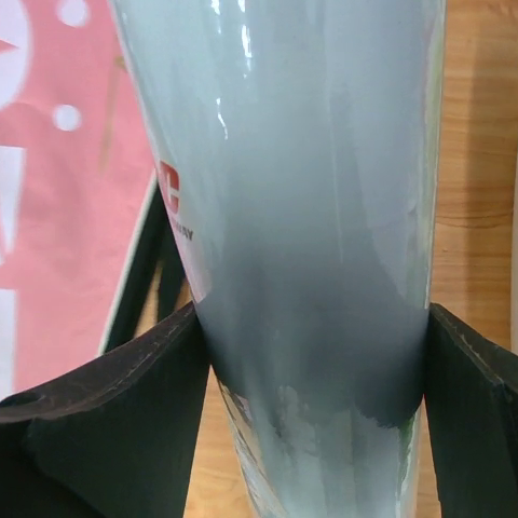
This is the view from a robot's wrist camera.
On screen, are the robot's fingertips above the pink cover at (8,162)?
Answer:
No
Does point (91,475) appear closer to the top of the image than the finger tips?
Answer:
No
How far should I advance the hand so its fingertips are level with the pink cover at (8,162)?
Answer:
14.1 centimeters
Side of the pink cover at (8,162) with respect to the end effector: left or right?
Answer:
Left
